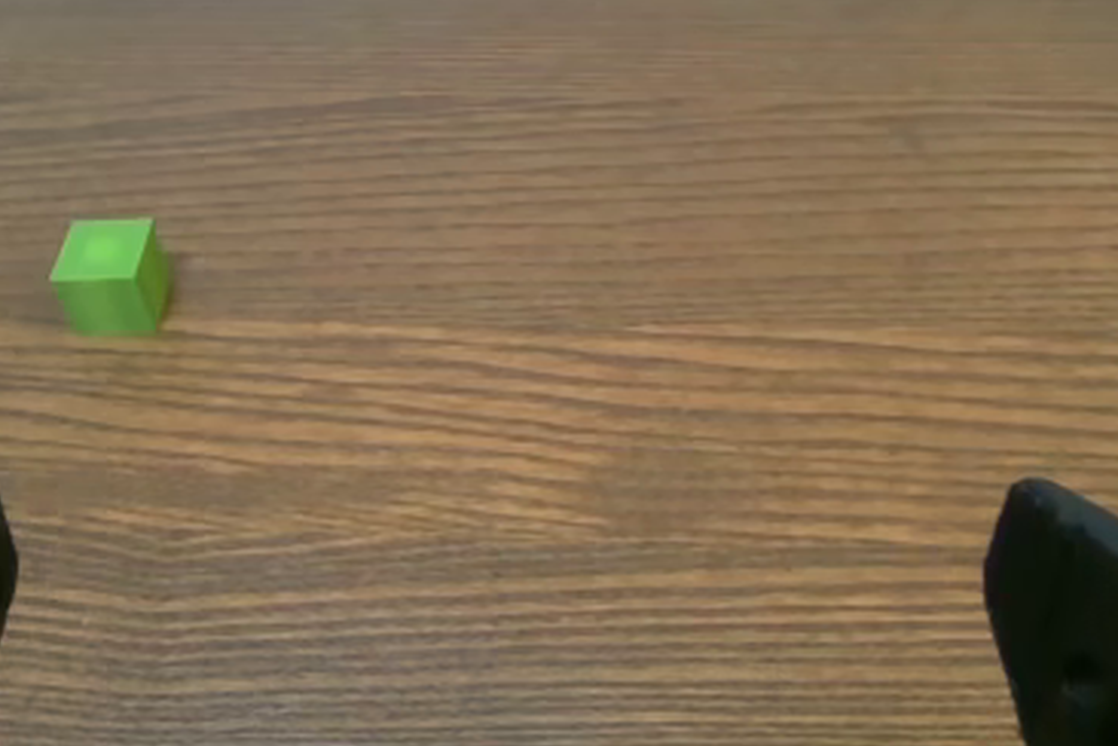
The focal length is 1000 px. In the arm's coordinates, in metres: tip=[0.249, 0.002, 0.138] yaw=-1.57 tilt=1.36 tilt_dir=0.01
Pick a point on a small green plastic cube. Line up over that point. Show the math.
Small green plastic cube: at (114, 273)
Where the gripper would land: below the picture
Error right in the picture: about -0.124 m
Error up in the picture: about 0.166 m
Picture right, in the arm's axes = (cos(yaw), sin(yaw)) = (cos(-1.57), sin(-1.57)) = (0.001, -1.000)
Picture up, in the arm's axes = (-sin(yaw), cos(yaw)) = (1.000, 0.001)
Move = error right * picture right + error up * picture up = -0.124 * (0.001, -1.000) + 0.166 * (1.000, 0.001) = (0.166, 0.124) m
Target = tip + move = (0.249, 0.002) + (0.166, 0.124) = (0.415, 0.126) m
Distance to move = sqrt(0.166^2 + 0.124^2) = 0.207 m
Lined up before the move (within 0.02 m)? 0.207 >= 0.02, so no
